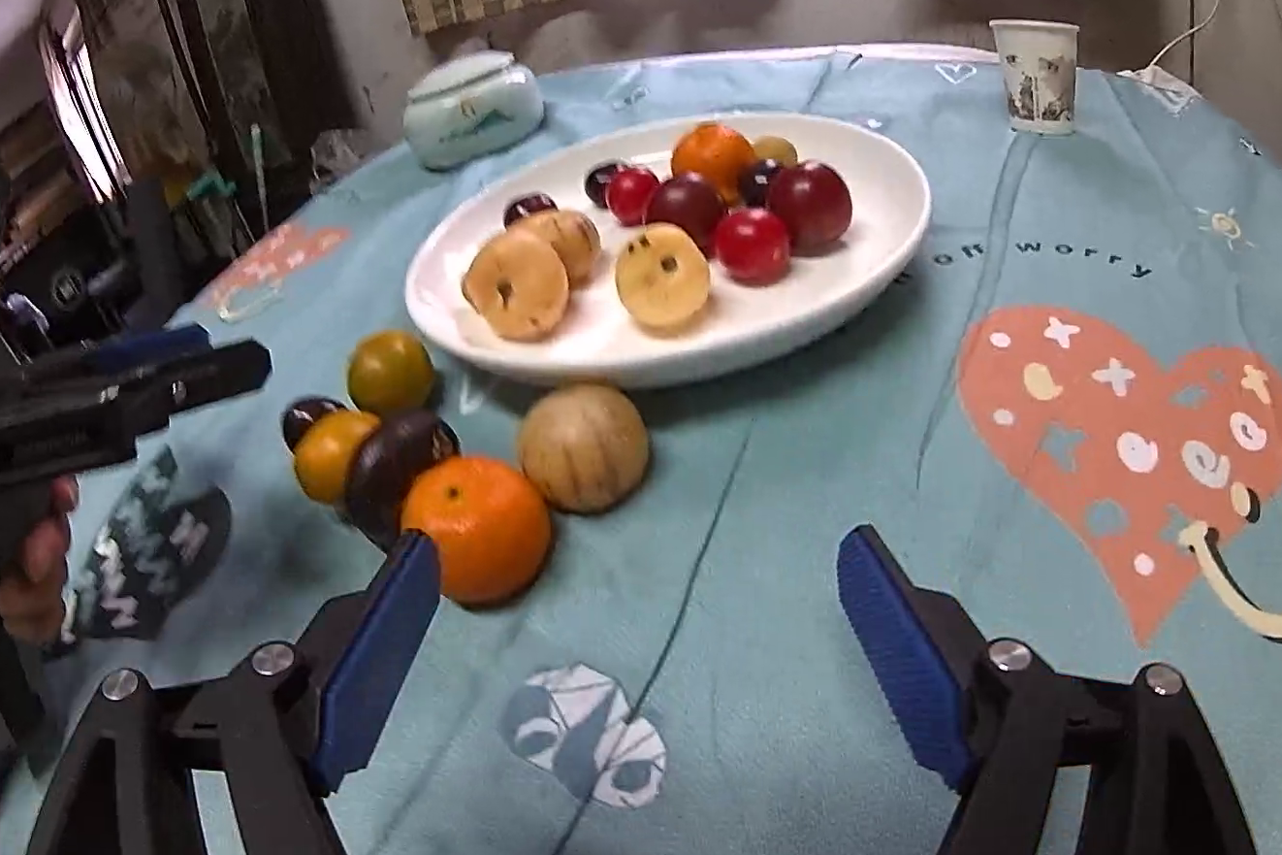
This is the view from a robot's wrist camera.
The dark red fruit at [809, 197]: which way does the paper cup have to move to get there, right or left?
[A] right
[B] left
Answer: [B]
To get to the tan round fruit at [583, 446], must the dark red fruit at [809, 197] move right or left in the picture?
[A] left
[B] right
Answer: [A]
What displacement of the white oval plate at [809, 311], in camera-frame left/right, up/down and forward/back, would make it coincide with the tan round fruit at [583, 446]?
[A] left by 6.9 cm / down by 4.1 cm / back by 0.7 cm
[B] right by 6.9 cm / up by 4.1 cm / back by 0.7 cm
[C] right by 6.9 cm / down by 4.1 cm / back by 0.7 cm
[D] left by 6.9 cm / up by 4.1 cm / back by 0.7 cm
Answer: [A]
